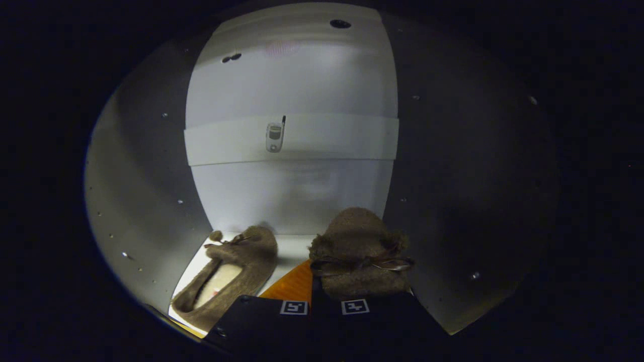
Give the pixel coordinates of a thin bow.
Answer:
(392, 265)

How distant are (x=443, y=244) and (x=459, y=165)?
94mm

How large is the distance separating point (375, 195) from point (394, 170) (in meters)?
0.057

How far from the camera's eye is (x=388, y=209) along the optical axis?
26.0 centimetres

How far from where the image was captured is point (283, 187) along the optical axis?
0.244m

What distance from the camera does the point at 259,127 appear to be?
200mm

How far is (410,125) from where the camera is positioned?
184mm

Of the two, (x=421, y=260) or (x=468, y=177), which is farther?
(x=421, y=260)

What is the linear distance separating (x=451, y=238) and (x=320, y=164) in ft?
0.646

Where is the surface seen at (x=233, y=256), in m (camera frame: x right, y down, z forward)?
(-0.112, 0.095, 0.159)

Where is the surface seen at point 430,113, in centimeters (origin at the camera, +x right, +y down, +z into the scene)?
(11.7, -9.4, 13.9)

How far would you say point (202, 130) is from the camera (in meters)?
0.188

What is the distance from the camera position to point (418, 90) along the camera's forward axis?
0.145m

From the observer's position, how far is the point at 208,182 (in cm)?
22.8

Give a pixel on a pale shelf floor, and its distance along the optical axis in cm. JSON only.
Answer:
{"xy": [292, 249], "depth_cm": 25.2}

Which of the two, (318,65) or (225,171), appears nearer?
(318,65)

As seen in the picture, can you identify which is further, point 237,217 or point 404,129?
point 237,217

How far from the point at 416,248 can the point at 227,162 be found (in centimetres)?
30.2

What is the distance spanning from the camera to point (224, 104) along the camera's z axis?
0.580 feet
